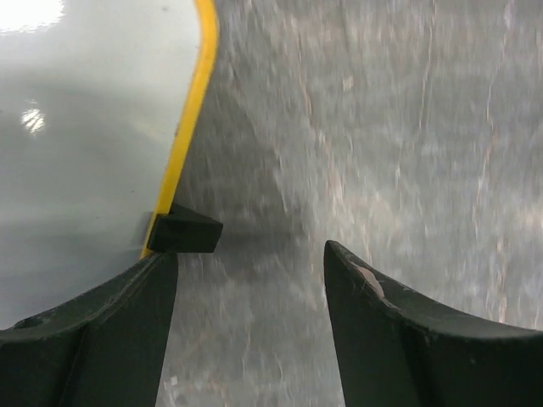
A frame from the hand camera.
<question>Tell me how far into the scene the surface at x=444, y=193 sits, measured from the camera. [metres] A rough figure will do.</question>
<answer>Roughly 0.17 m.</answer>
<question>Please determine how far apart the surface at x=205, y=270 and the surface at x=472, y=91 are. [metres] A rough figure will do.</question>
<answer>I get 0.14 m.</answer>
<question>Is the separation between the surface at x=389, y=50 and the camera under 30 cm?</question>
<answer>yes</answer>
